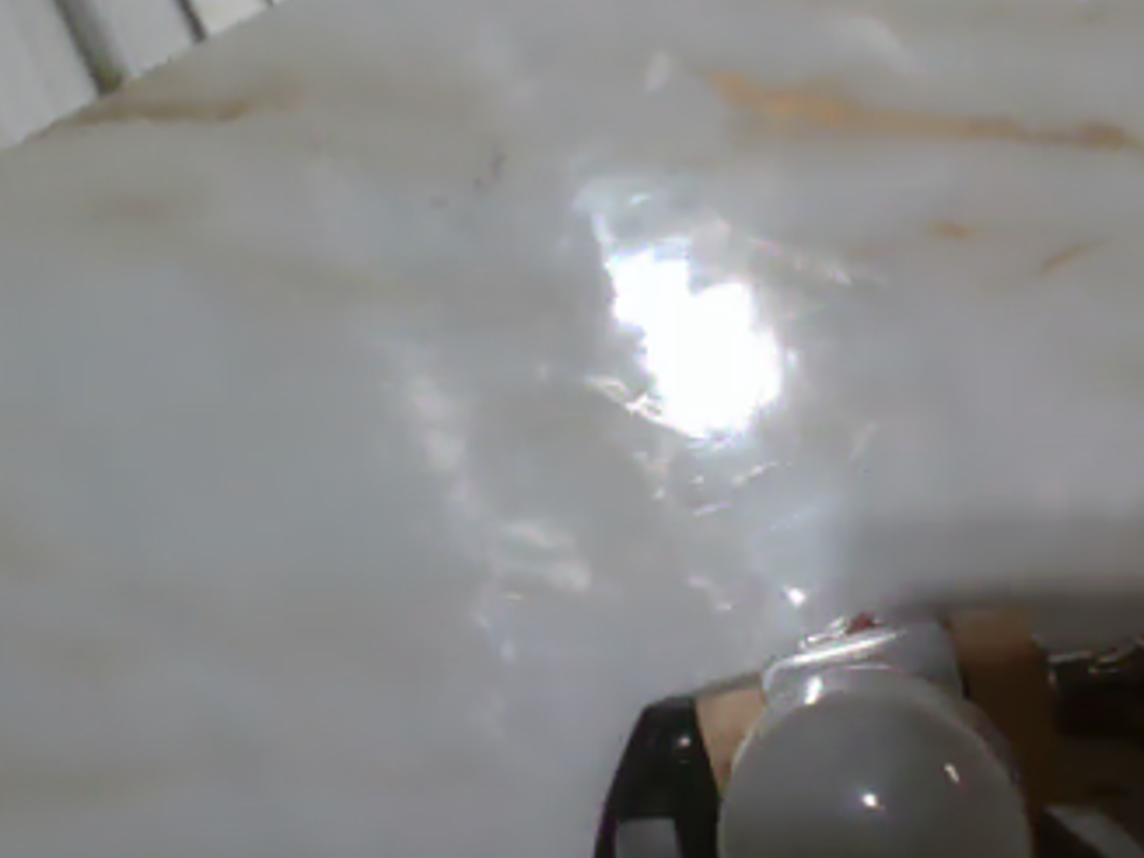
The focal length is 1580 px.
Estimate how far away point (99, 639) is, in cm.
37.6
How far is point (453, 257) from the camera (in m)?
0.365
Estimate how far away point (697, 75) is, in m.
0.358
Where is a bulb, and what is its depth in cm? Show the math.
Location: (869, 803)
Opposite edges: (721, 856), (991, 731)
Size in the image = √((991 - 721)² + (856 - 731)²) = 298 px
True size ≈ 4.4 cm
Distance from the camera = focal length · true size / size in the image = 1580 · 4.4 / 298 = 23.3 cm
